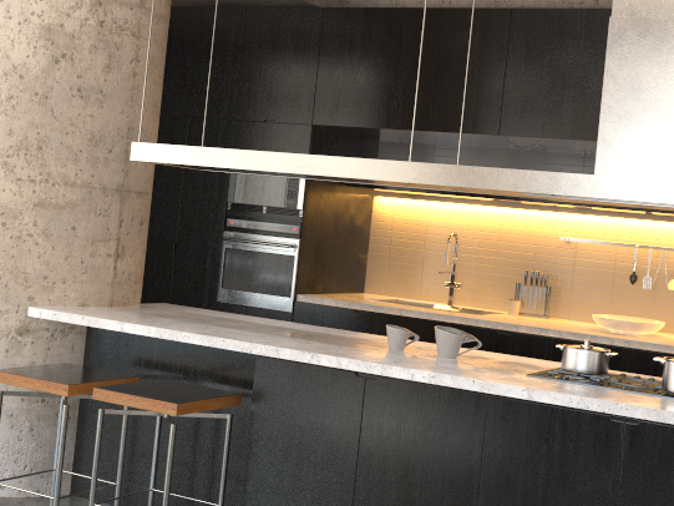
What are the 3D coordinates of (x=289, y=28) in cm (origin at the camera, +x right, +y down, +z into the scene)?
(-34, -164, 806)

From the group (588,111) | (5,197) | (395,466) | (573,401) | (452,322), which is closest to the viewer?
(573,401)

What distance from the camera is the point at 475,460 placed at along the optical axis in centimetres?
427

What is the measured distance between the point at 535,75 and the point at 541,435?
3.51 meters

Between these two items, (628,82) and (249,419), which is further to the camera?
(249,419)

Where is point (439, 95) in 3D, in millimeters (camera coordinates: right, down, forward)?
(692, -1069, 7435)

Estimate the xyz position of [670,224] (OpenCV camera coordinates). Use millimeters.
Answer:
(2348, -195, 7604)

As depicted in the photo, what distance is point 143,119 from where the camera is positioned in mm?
5904

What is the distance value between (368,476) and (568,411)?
91 cm

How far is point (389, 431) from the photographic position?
14.6 ft

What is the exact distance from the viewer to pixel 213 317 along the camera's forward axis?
5793mm

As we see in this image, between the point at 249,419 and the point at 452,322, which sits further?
the point at 452,322

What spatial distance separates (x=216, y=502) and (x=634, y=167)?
2.52m

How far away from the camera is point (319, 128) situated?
803cm

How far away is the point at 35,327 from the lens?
562 centimetres

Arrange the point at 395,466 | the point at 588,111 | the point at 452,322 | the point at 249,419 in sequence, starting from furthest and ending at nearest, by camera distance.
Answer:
the point at 452,322 → the point at 588,111 → the point at 249,419 → the point at 395,466

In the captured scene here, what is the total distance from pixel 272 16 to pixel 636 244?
3.12m

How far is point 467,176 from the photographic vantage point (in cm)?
455

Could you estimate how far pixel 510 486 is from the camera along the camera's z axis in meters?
4.20

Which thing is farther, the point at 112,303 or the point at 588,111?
the point at 588,111

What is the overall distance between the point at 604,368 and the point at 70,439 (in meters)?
2.74

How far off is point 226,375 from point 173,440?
679 millimetres

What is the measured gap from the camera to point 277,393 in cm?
475
